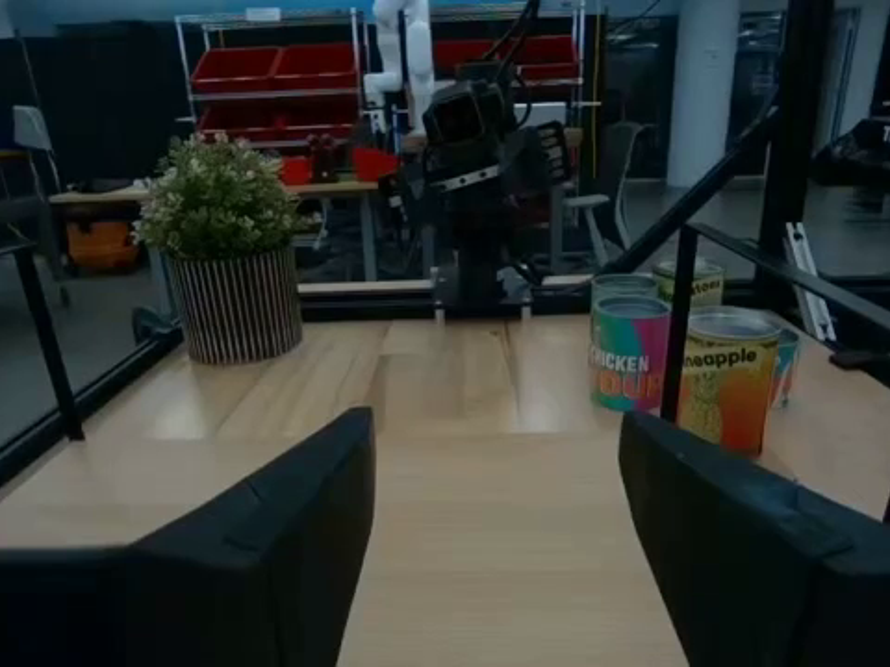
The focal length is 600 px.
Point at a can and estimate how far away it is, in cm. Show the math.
Location: (731, 354)
Opposite edges: (683, 373), (769, 385)
Size in the image = √((769 − 683)² + (385 − 373)²) = 87 px
Physical size ≈ 5.7 cm
Distance from the camera = focal length × physical size / size in the image = 600 × 5.7 / 87 = 39.3 cm
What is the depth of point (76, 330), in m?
2.794
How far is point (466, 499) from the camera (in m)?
0.401
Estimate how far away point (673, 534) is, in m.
0.088
